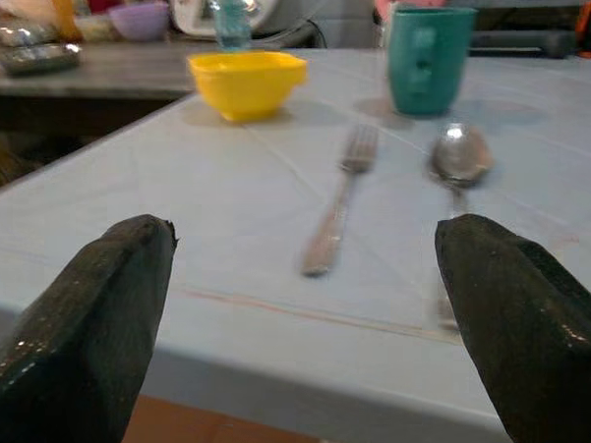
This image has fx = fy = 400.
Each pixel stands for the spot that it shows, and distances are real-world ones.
- Now find how far point column 582, row 255 is from point column 454, row 154.
- approx. 9.9 centimeters
- Is point column 233, row 243 located more distant from the camera compared to point column 515, row 412? Return a boolean.
- true
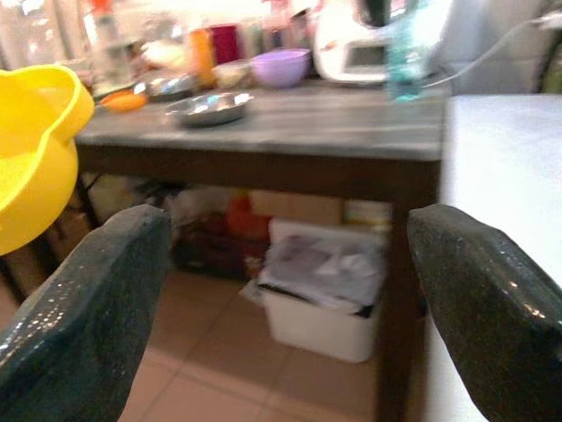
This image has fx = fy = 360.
- Now find how far point column 42, row 211 is from point column 301, row 72.
- approx. 81.6 centimeters
- Is point column 138, row 235 located more distant from the camera compared to point column 42, row 211? Return a boolean.
- false
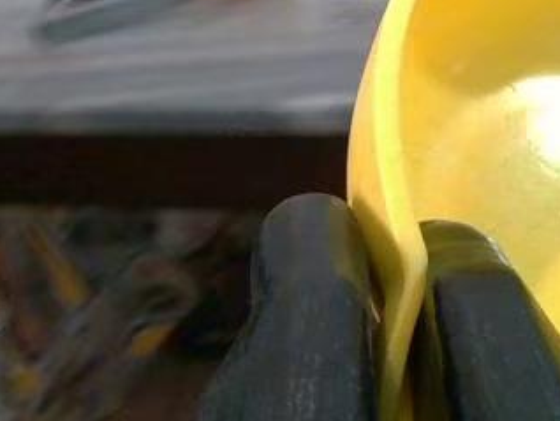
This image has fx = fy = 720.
- Now find how far point column 550, row 398 is from point column 74, row 101.
- approx. 37.1 centimeters
- Is point column 46, row 90 located more distant from the camera compared to point column 383, row 252? Return a boolean.
- true
